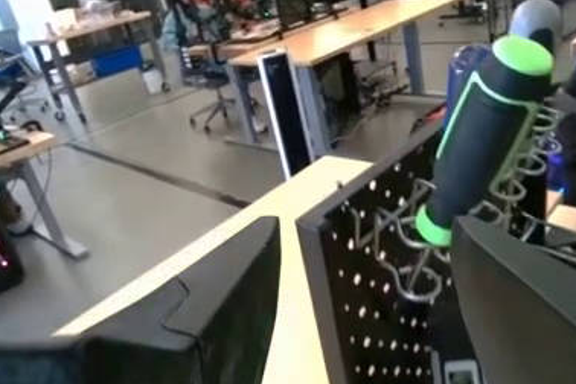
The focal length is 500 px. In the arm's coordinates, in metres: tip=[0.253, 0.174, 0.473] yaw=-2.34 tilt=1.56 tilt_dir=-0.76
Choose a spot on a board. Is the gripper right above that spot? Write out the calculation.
Board: at (368, 255)
Where the gripper would land: below the image
Error right in the image ≈ -0.008 m
Error up in the image ≈ 0.151 m
Image right, in the arm's axes = (cos(yaw), sin(yaw)) = (cos(-2.34), sin(-2.34)) = (-0.696, -0.718)
Image up, in the arm's axes = (-sin(yaw), cos(yaw)) = (0.718, -0.696)
Move = error right × image right + error up × image up = -0.008 × (-0.696, -0.718) + 0.151 × (0.718, -0.696) = (0.114, -0.099) m
New position = tip + move = (0.253, 0.174) + (0.114, -0.099) = (0.367, 0.075) m
Length of the move = √(0.114² + (-0.099)²) = 0.151 m
Lined up (within 0.02 m)? 0.151 ≥ 0.02, so no
